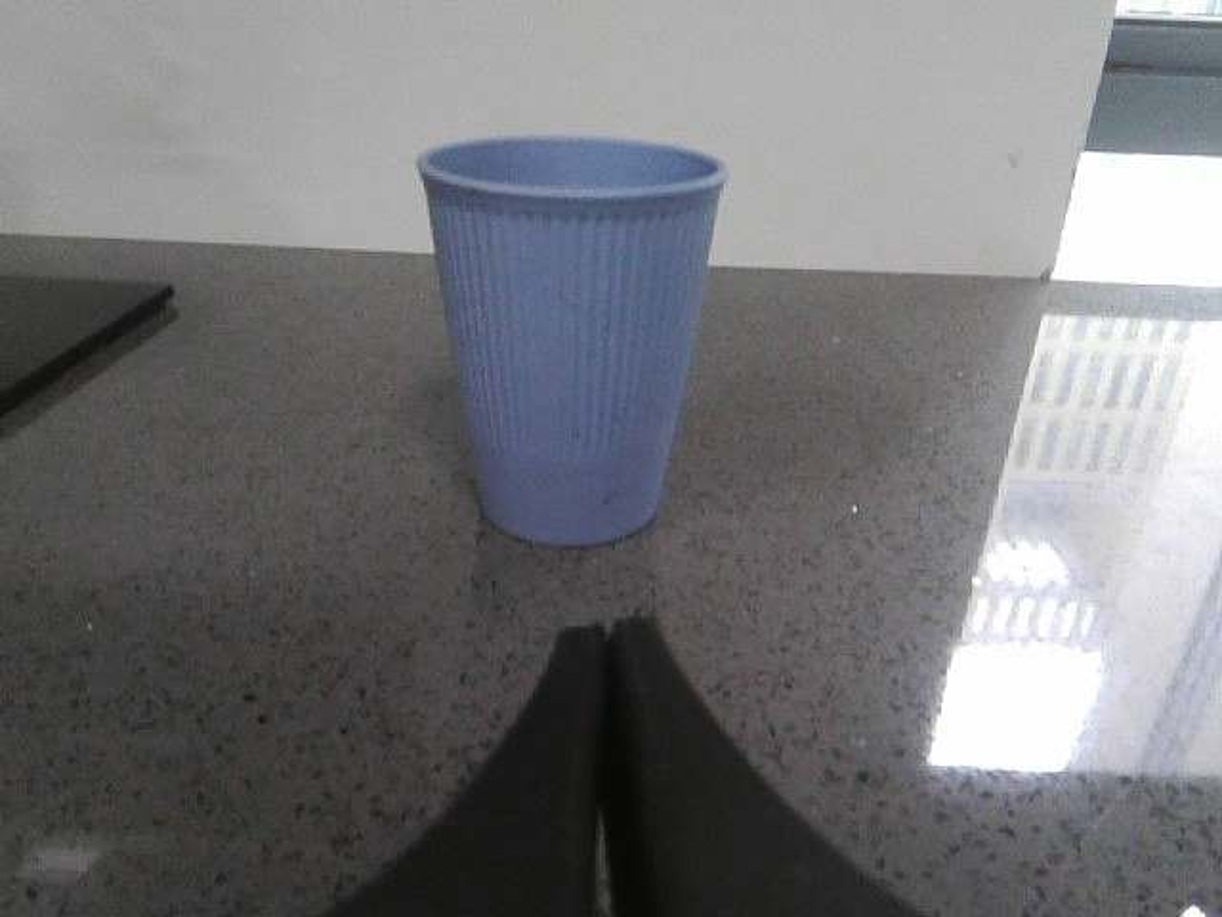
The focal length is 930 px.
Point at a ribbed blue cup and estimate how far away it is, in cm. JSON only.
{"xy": [571, 337], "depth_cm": 23.6}
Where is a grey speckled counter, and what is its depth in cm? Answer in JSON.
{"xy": [228, 533], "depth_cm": 27.7}
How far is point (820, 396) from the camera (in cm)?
38.8
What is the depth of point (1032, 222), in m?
0.524
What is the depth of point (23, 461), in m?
0.313
